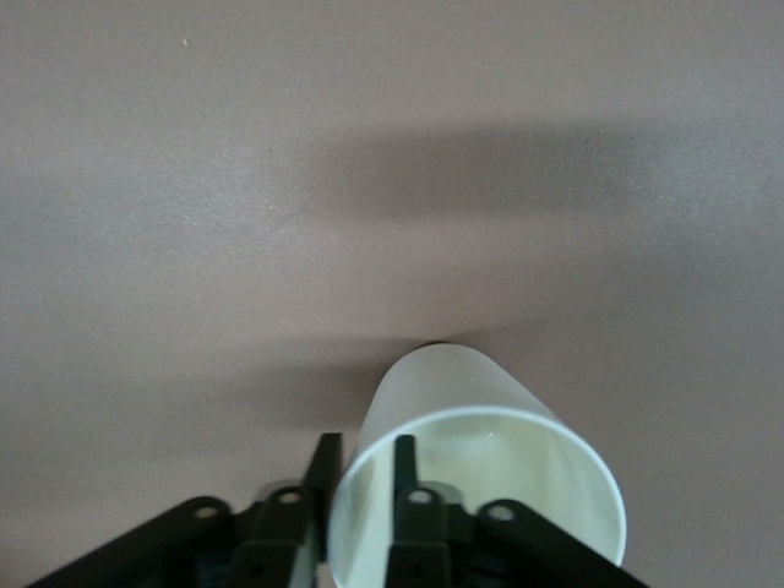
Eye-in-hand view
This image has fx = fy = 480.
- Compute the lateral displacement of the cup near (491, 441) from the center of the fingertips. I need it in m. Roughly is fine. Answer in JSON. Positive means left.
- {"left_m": -0.05}
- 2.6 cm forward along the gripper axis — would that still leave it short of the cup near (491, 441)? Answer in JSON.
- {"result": true}
